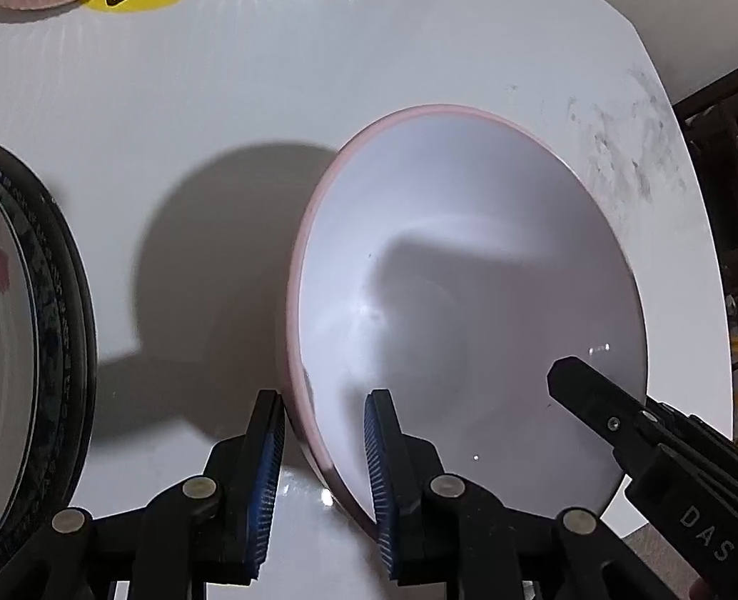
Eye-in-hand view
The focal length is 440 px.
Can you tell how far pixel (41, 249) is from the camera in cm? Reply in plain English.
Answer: It's about 12.7 centimetres away.
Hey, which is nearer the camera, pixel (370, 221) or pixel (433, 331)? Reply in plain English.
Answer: Closer: pixel (370, 221)
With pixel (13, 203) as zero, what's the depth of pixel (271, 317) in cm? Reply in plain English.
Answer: Roughly 6.6 centimetres.
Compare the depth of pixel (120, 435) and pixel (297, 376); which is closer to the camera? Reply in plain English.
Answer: It looks like pixel (297, 376) is nearer.
